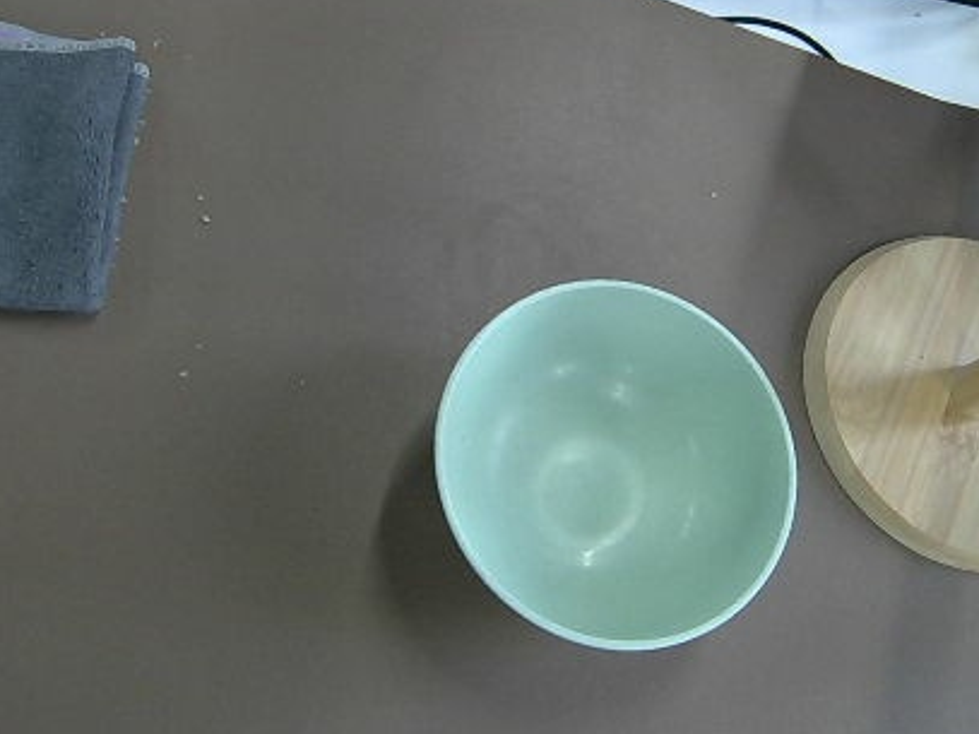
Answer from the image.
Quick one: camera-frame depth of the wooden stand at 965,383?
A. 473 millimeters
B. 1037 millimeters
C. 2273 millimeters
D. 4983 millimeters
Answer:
A
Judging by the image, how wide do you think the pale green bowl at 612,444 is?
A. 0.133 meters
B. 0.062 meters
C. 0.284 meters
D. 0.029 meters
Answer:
A
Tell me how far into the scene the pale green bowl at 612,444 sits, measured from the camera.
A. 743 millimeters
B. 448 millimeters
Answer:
B
